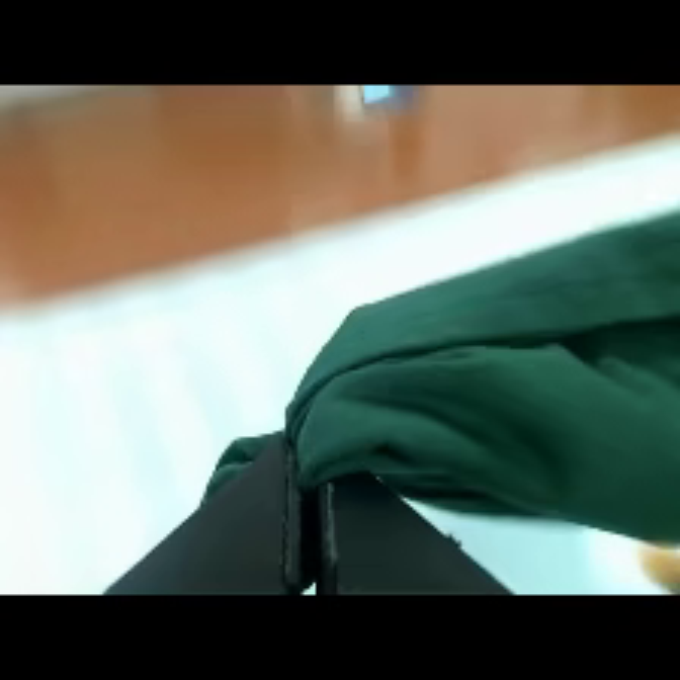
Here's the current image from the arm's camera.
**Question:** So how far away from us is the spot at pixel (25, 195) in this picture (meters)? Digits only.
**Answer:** 0.894

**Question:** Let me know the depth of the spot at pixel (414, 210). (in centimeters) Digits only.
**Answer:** 87.5

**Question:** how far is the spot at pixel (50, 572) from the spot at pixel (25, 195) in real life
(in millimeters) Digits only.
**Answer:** 502

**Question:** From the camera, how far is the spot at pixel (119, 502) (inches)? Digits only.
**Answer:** 24.7

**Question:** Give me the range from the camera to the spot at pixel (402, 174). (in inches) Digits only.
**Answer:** 35.9

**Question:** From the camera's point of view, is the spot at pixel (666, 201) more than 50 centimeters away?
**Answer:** yes

